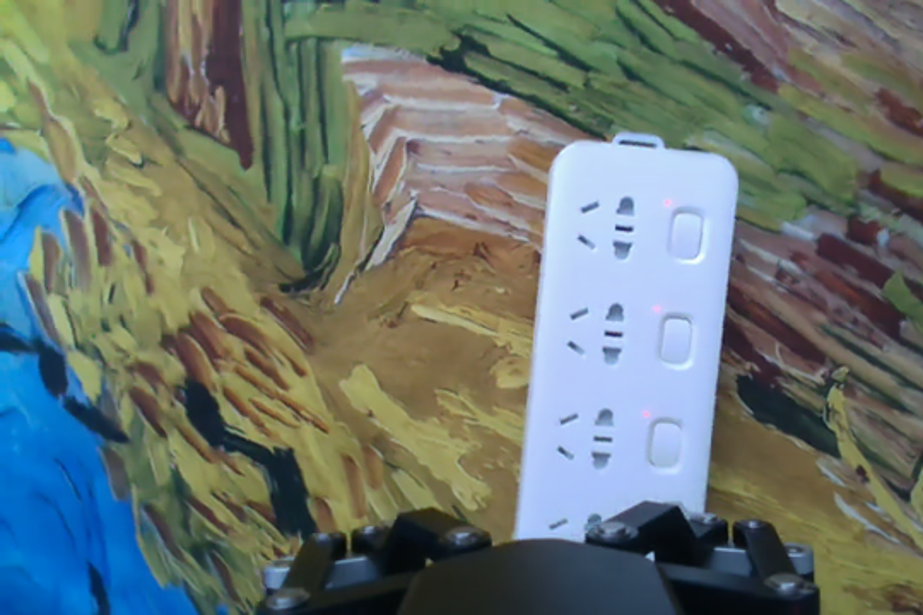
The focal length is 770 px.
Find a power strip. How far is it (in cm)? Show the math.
Location: (643, 197)
Endpoints: (536, 332), (718, 350)
Size in pixels = √((718 - 536)² + (350 - 332)²) = 183 px
Actual size ≈ 7.2 cm
Depth = focal length × actual size / size in pixels = 770 × 7.2 / 183 = 30.3 cm
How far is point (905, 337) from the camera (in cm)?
33.8
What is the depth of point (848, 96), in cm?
33.1
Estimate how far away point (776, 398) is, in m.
0.336
